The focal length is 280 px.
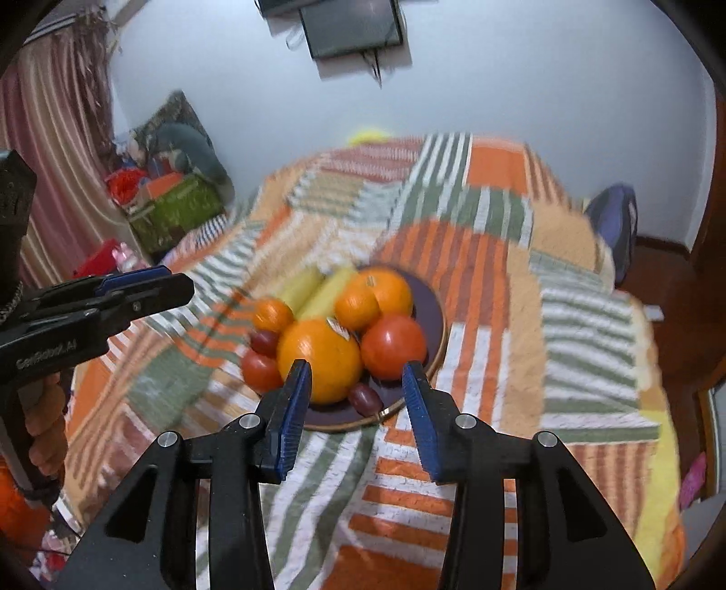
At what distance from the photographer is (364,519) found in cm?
14.0

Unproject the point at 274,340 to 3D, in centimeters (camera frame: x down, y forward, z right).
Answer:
(3.1, 21.8, -6.5)

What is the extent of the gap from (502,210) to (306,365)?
36.4 centimetres

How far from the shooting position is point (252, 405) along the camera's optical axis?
234mm

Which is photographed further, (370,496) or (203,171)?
(203,171)

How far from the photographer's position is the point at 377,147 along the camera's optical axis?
545mm

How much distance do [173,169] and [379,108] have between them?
113.6 cm

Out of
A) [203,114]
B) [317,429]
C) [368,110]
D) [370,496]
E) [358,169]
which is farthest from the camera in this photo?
[203,114]

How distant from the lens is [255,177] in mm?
1417

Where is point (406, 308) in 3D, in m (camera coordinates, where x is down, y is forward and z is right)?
(0.006, 0.240, 0.044)

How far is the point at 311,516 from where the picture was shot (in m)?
0.146

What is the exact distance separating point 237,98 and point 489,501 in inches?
63.88

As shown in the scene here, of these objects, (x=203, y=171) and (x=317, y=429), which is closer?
(x=317, y=429)

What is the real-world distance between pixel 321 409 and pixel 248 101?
1.489 m

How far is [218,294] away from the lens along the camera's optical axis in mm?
377

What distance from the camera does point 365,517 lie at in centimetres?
14.1

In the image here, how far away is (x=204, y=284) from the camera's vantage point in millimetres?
408

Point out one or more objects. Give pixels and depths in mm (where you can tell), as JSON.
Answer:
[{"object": "striped bedspread", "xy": [566, 327], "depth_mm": 208}, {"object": "screen", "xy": [351, 25]}]
